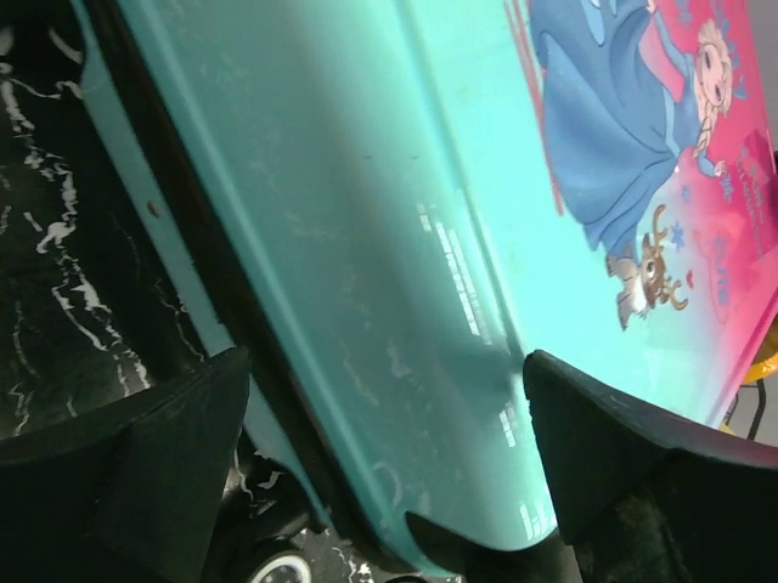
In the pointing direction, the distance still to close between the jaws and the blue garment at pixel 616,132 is 10.4cm.
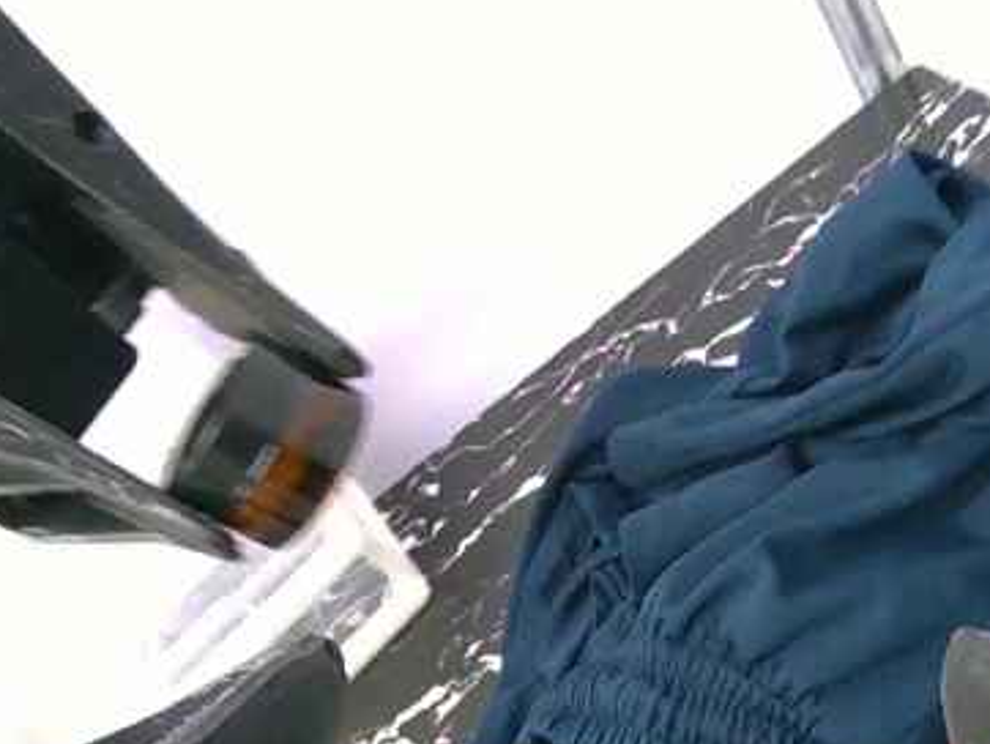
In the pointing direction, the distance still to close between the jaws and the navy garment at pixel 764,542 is 11.3cm.
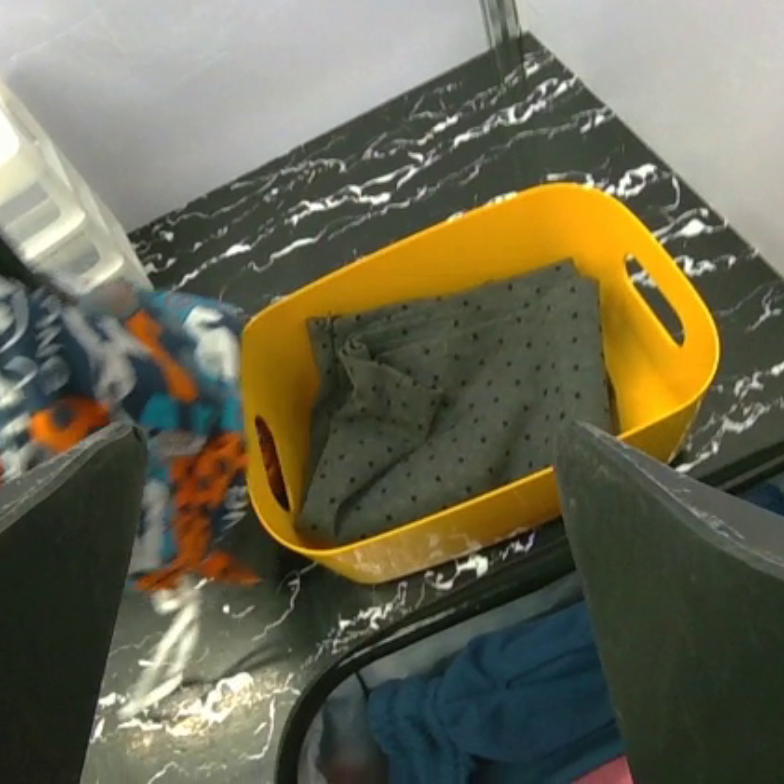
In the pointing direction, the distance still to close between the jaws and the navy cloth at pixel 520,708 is 1.0cm.
